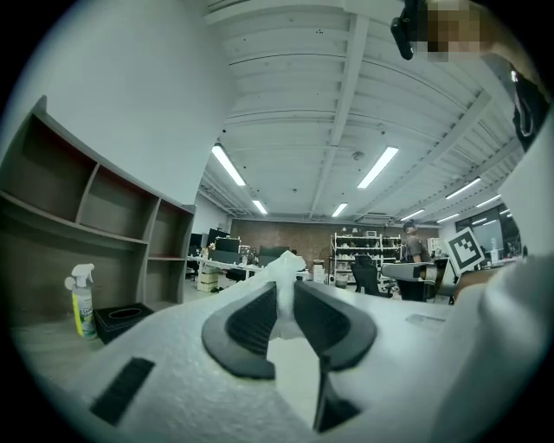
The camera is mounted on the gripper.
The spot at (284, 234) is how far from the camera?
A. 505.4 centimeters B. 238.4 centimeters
A
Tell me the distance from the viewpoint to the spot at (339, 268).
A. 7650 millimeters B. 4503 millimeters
B
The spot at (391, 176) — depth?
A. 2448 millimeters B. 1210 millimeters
A
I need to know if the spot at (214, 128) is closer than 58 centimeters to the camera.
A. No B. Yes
A
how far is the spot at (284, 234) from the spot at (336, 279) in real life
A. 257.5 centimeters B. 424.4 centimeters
A
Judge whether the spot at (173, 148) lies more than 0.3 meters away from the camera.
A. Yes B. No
A
